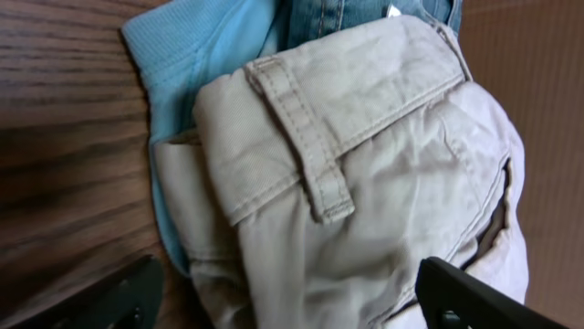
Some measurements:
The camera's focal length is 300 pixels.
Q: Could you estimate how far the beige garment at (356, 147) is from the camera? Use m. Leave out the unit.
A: 0.097
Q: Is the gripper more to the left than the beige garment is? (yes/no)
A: yes
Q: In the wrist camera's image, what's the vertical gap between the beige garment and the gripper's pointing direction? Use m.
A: 0.036 up
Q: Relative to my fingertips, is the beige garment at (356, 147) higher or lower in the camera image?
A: higher
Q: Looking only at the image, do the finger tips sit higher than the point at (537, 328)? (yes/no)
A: yes
